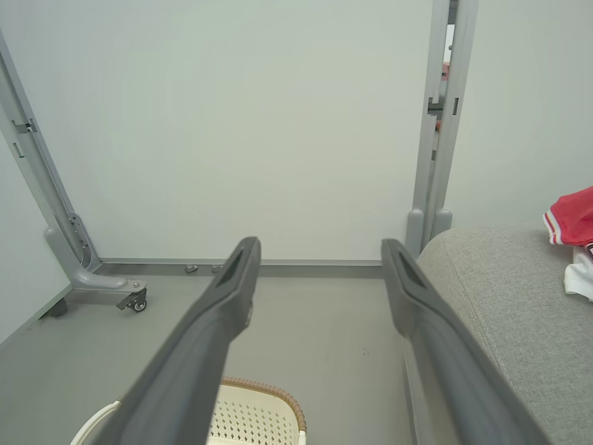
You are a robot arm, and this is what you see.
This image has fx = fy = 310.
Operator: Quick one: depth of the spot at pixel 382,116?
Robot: The camera is 641 mm from the spot at pixel 382,116.
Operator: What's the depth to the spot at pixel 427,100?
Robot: Somewhere near 614 mm.
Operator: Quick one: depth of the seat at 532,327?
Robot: About 271 mm.
